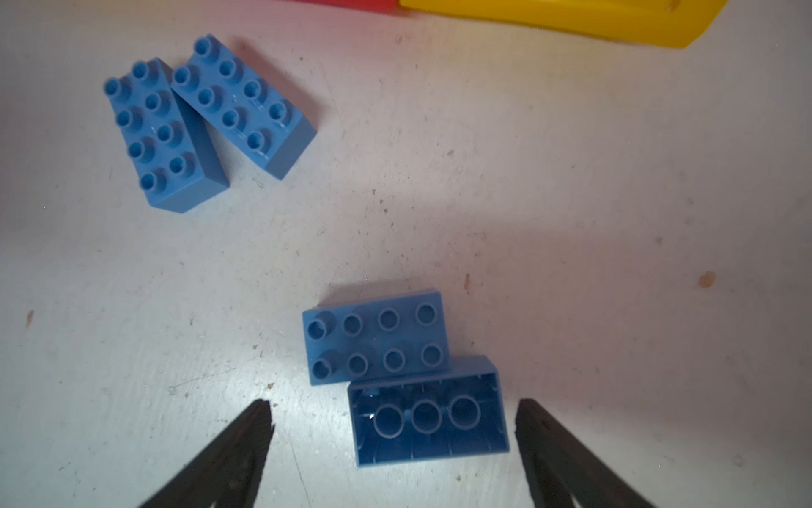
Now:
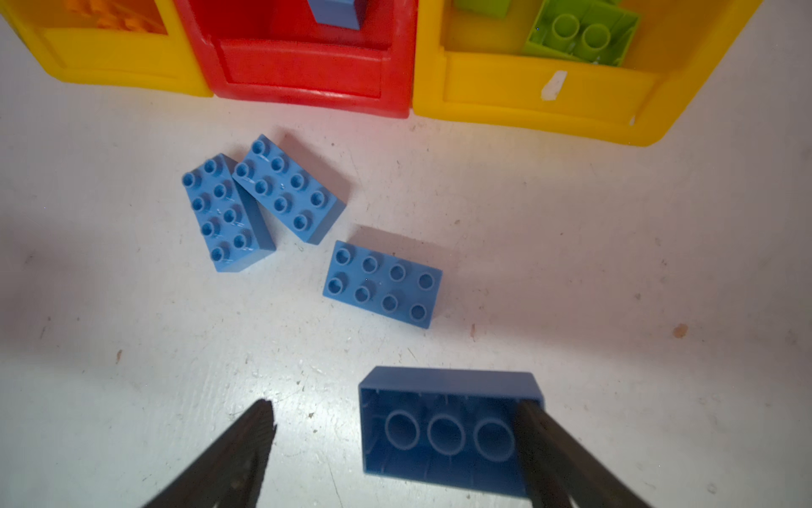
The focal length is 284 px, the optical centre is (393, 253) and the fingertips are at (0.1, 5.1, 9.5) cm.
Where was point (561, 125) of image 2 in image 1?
[584, 20]
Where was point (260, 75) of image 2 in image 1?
out of view
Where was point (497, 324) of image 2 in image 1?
[495, 275]
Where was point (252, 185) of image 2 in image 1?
[194, 95]
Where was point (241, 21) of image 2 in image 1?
out of view
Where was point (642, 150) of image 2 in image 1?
[676, 53]
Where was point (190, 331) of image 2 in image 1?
[120, 286]
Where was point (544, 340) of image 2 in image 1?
[549, 292]
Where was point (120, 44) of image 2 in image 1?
out of view
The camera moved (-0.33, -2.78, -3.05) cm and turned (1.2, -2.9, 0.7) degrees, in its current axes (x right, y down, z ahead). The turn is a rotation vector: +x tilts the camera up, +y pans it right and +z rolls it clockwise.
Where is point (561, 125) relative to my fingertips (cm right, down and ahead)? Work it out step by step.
Same point in image 1: (584, 20)
Lens distortion: small
Without the rotation = (584, 20) rotated by (-1.2, 2.9, -0.7) degrees = (599, 19)
Shift in y = 19 - 125 = -106 px
Pixels from centre = 19 - 253 = -234 px
Depth = (focal length * move down - pixels from centre * move ahead) / shift = (284 * (-2.78) - (-234) * (-3.05)) / (-106) = (-789.52 - 713.7) / (-106) = -1503.22 / (-106) = 14.2 cm
Right of the camera: about 8.4 cm
Down from the camera: about -6.0 cm
From the fingertips = (right, down, depth) - fingertips = (8.4, -6.0, 14.2) - (0.1, 5.1, 9.5) = (8.3, -11.1, 4.7) cm
Would the fingertips close on that exact spot? no
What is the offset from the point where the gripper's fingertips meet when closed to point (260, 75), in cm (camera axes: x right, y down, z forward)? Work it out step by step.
Same point in image 1: out of view, so can't triangulate
Depth by eye: about 16.4 cm
Right of the camera: about -7.7 cm
Down from the camera: about -9.5 cm
From the fingertips = (right, down, depth) - fingertips = (-7.7, -9.5, 16.4) - (0.1, 5.1, 9.5) = (-7.8, -14.6, 6.9) cm
Would the fingertips close on that exact spot? no
